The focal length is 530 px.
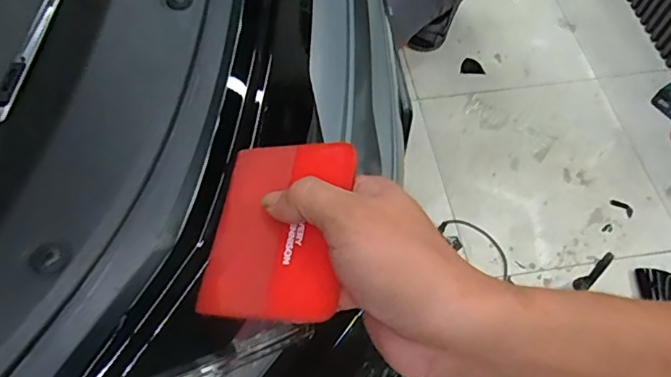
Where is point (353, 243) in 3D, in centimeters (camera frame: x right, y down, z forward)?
(0.8, 2.4, 23.6)

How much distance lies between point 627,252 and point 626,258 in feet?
0.158

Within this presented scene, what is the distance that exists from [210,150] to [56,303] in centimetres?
11.9

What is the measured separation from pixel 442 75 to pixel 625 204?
66.1cm

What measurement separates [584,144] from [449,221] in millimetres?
510

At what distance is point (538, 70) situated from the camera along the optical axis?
169.6 cm

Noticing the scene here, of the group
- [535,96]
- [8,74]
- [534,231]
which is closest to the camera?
[8,74]

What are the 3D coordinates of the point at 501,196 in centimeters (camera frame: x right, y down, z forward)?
(47.0, 2.1, 149.8)

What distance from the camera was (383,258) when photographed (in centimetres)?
23.2

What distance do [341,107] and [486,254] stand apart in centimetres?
108.8

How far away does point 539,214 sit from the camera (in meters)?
1.474

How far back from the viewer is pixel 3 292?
248 millimetres

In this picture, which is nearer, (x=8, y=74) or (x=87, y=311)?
(x=87, y=311)

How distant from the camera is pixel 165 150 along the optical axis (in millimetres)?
311

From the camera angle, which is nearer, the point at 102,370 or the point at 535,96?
the point at 102,370

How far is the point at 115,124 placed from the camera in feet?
1.034

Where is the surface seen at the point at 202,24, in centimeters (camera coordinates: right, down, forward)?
(-9.2, -11.3, 36.6)

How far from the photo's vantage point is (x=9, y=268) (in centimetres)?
25.3

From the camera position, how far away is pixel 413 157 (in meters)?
1.511

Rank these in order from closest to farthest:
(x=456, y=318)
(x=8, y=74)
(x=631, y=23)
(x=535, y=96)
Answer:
(x=456, y=318), (x=8, y=74), (x=535, y=96), (x=631, y=23)

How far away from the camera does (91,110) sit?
32.0cm

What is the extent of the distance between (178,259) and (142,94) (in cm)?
11.2

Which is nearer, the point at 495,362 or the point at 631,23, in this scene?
the point at 495,362
